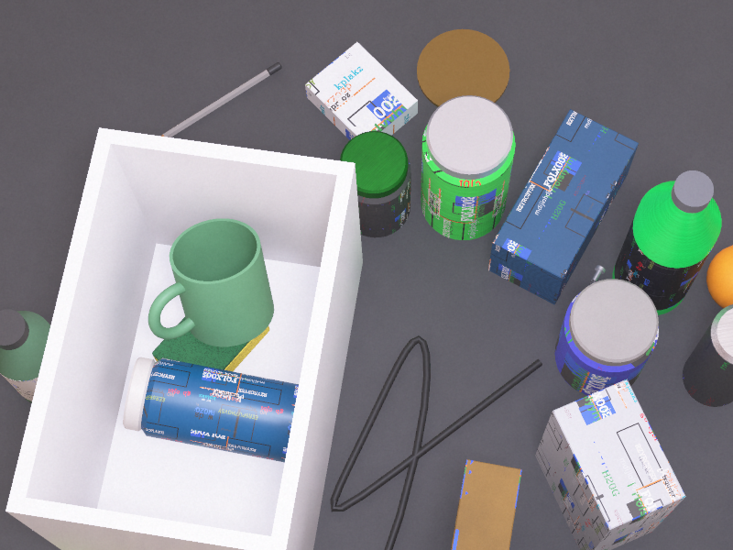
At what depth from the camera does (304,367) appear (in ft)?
3.454

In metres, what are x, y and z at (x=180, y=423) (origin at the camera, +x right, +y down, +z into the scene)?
(-0.151, 0.121, 1.178)

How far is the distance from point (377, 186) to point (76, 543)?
379mm

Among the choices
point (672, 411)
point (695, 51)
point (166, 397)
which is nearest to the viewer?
point (166, 397)

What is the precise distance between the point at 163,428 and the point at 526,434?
0.312 m

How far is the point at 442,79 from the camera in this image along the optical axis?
1367 millimetres

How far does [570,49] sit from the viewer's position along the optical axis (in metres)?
1.379

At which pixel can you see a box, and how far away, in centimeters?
(361, 94), 133.7 centimeters

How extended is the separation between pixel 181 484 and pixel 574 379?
348 mm

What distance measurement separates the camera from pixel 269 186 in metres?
1.146

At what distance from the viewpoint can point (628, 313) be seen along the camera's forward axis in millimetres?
1178

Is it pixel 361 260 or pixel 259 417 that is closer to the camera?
pixel 259 417

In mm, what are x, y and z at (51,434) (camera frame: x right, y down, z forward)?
(-231, 117, 1069)

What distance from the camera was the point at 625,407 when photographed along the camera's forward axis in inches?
43.31

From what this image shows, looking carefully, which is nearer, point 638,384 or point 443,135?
point 443,135

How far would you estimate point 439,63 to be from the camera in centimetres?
137.3

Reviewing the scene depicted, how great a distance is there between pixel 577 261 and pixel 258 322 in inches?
11.51

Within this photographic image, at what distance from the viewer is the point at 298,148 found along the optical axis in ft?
4.435
